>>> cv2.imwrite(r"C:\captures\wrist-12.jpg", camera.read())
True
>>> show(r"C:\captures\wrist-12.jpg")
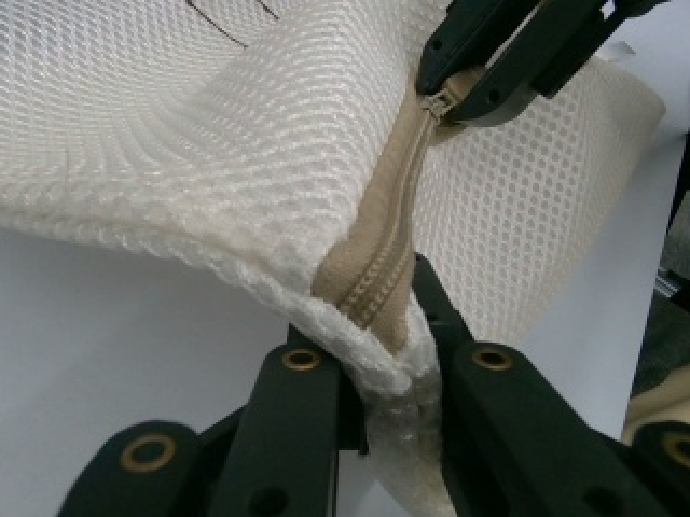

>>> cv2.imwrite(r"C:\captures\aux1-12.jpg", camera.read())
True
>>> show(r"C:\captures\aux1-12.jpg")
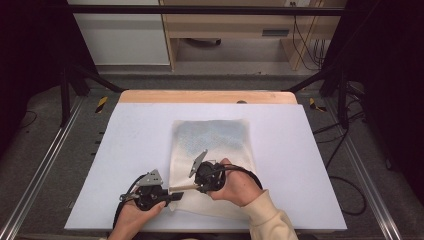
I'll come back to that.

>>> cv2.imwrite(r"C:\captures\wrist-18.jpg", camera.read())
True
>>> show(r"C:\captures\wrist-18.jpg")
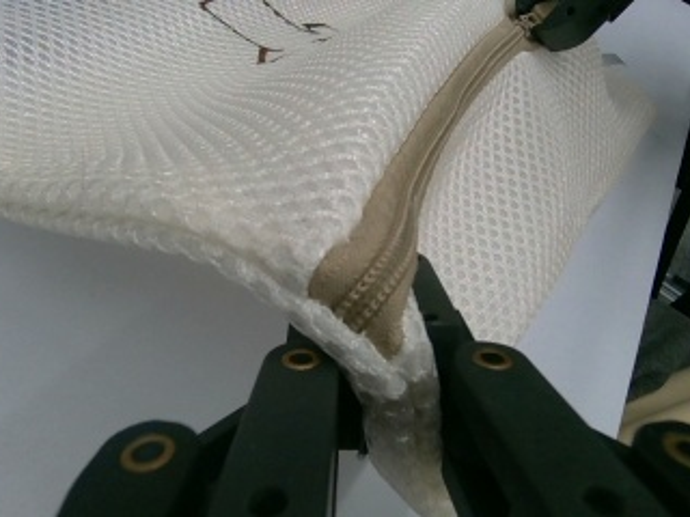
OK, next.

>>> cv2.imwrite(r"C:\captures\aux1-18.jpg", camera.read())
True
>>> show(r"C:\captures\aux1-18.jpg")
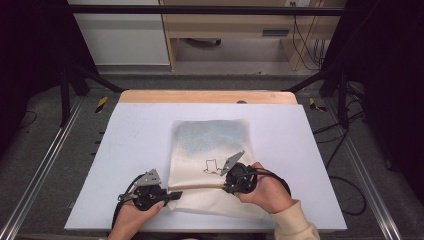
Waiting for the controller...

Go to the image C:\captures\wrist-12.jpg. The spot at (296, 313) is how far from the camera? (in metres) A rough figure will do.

0.07

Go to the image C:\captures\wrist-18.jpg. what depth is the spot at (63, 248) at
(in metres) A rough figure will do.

0.13

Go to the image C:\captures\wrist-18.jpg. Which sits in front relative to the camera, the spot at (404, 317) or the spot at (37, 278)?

spot at (404, 317)

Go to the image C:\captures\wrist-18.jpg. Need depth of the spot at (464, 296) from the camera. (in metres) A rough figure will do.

0.12

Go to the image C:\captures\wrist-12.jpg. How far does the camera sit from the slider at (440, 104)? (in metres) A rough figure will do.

0.11

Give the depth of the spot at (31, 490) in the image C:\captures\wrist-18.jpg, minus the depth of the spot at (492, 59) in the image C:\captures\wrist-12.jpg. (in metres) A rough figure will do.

-0.04

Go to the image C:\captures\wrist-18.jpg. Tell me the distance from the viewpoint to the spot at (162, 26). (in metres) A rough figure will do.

0.18

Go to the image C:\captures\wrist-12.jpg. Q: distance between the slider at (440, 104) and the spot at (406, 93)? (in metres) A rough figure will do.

0.01

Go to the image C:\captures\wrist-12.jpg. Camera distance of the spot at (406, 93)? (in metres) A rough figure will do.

0.12

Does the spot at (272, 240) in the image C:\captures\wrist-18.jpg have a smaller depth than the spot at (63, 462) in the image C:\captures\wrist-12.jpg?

yes

